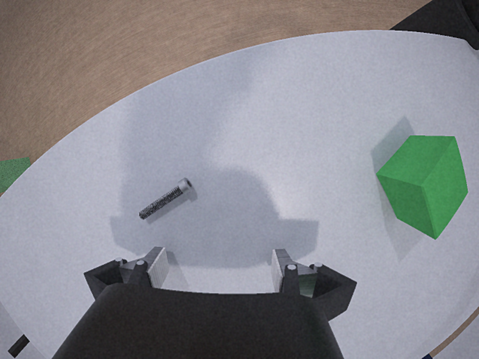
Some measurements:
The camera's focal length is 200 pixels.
With respect to the fingers, the bolt at (167, 198) is located on the left.
In the plane normal to the approach direction, the tool must move to align with the block at (425, 182) by 11.1 cm to the right and 6.1 cm up.
The spot at pixel (207, 119) lies ahead of the gripper tips, along the gripper axis, by 1.0 cm.
With respect to the fingers, the spot at pixel (312, 209) is located on the right.
